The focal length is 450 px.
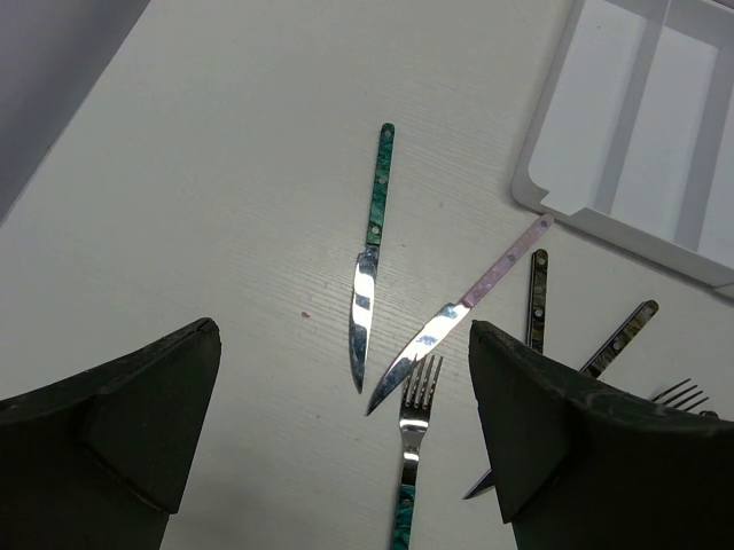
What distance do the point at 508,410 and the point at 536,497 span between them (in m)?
0.021

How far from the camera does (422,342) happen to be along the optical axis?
1.197 feet

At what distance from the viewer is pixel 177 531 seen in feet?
1.043

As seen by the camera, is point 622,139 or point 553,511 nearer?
point 553,511

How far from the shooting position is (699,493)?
51 millimetres

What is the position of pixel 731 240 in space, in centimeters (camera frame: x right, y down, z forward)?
(34.3, -3.6, 41.0)

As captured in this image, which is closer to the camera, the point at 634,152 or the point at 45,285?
the point at 45,285

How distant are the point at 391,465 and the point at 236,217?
234mm

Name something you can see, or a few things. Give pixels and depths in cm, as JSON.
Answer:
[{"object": "teal-handled knife", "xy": [369, 253], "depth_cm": 37.7}, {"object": "fork", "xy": [415, 448], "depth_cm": 34.4}, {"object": "pink-handled knife", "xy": [459, 315], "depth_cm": 37.4}]

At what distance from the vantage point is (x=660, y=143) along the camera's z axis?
16.91 inches

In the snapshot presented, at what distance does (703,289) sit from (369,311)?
12.05 inches

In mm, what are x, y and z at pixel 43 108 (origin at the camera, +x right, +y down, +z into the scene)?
(-269, -146, 380)

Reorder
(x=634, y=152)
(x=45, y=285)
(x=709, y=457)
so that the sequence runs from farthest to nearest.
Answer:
1. (x=634, y=152)
2. (x=45, y=285)
3. (x=709, y=457)

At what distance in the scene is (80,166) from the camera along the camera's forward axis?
14.71 inches

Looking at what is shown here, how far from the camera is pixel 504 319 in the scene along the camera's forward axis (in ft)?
1.242

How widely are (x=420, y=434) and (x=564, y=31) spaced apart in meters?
0.419

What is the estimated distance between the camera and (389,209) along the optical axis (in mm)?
391

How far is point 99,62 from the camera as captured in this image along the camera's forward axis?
0.398m
